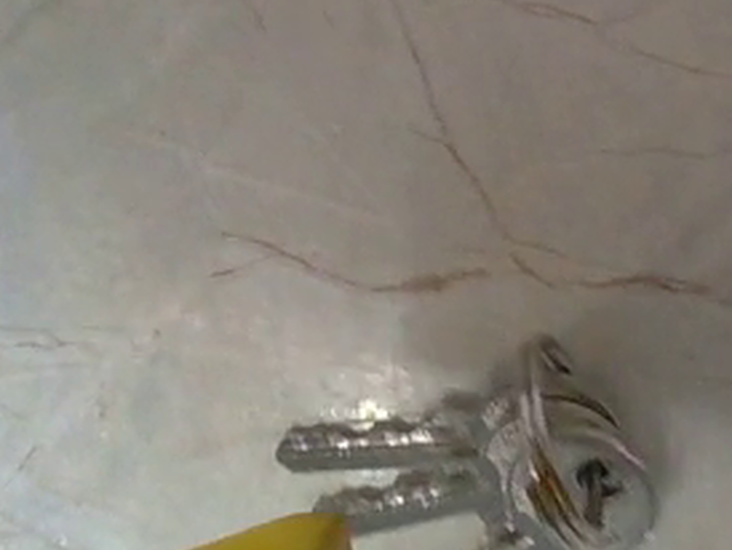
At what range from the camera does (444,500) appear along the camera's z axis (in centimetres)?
12.1

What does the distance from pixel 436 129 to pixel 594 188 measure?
0.017 meters

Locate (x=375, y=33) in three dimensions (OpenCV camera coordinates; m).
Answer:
(0.001, -0.024, 0.104)

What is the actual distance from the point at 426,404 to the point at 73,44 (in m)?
0.054

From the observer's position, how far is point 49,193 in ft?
0.407

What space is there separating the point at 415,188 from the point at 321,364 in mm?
24

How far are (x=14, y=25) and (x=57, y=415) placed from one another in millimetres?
47

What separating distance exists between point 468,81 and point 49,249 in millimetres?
54

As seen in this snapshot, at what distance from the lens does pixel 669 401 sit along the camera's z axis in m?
0.107

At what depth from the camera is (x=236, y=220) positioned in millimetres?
117

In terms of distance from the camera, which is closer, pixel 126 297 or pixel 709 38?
pixel 709 38

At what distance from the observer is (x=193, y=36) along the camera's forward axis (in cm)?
11.1

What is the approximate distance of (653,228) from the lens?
10.1cm

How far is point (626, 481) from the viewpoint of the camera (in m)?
0.112

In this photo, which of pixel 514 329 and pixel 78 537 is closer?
pixel 514 329

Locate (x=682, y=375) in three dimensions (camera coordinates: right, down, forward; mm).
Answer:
(33, 10, 106)

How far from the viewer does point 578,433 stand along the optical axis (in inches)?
4.39

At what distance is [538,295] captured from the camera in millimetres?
108

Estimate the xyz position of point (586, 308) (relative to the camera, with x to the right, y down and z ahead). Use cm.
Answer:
(2.3, 0.3, 10.7)

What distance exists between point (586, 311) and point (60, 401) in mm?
65
